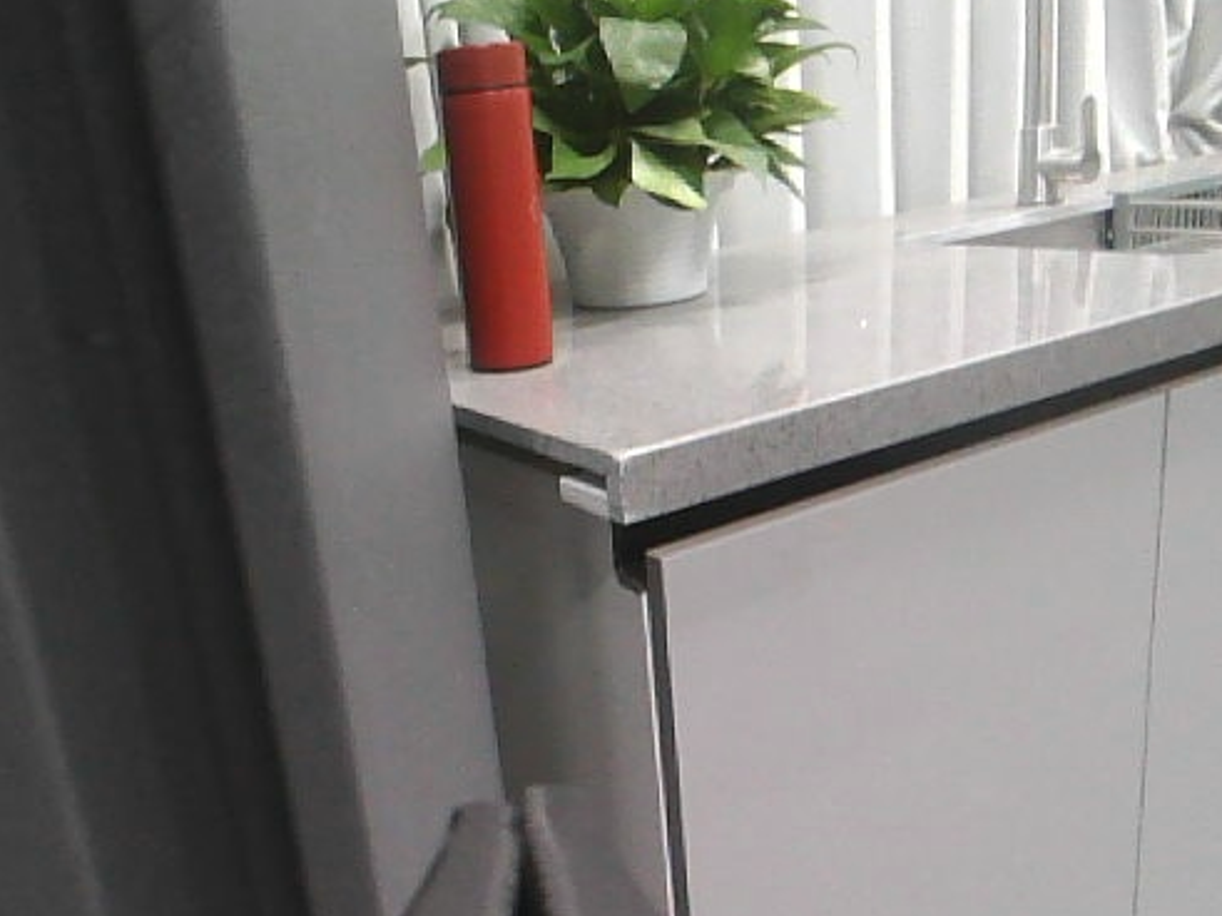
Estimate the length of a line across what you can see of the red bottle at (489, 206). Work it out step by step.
Real size: about 7.2 cm
Endpoints: (452, 210), (542, 201)
Apparent size = sqrt((542 - 452)^2 + (210 - 201)^2) = 90 px
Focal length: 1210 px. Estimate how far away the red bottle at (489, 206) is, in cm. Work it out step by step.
Distance = focal length * real size / apparent size = 1210 * 7.2 / 90 = 96.8 cm
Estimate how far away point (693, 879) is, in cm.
88.4
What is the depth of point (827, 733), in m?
0.921
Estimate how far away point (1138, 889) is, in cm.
121.9
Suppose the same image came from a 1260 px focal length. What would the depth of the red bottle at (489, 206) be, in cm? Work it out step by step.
Distance = focal length * real size / apparent size = 1260 * 7.2 / 90 = 100.8 cm
